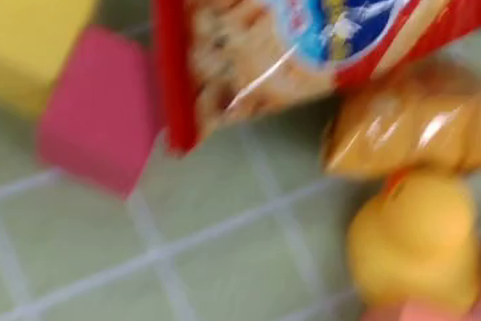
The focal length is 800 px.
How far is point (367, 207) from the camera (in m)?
0.293
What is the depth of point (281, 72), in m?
0.259
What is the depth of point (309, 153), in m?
0.306
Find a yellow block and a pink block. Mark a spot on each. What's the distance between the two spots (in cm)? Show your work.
Yellow block: at (20, 27), depth ≈ 25.7 cm
Pink block: at (100, 111), depth ≈ 25.6 cm
Difference in the image plane ≈ 3.7 cm
Depth difference = 25.7 - 25.6 = 0.1 cm
Total distance = √(difference in the image plane² + depth difference²) = √(3.7² + 0.1²) = 3.7 cm
